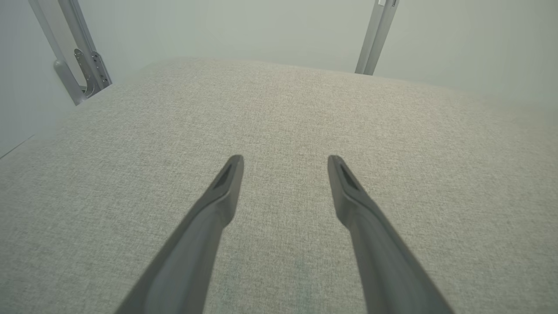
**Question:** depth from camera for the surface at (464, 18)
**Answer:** about 0.609 m

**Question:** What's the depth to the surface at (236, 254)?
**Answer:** about 0.155 m

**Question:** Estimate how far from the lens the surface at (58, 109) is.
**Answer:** about 0.650 m

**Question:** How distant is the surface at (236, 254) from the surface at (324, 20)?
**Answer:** about 0.710 m

